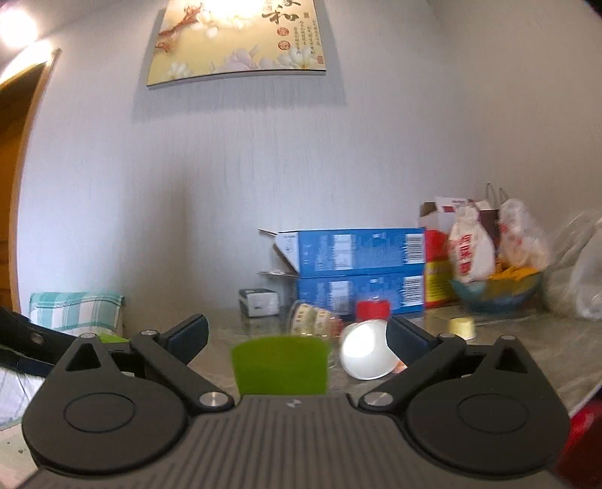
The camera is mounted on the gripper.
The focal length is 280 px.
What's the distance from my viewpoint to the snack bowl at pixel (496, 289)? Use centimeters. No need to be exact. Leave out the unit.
46
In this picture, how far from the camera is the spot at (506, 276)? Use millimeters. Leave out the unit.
448
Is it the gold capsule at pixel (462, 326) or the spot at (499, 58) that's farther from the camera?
spot at (499, 58)
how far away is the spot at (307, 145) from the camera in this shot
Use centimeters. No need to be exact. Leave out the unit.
90
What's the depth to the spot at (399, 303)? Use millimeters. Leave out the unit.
628
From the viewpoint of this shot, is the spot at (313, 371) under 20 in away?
yes
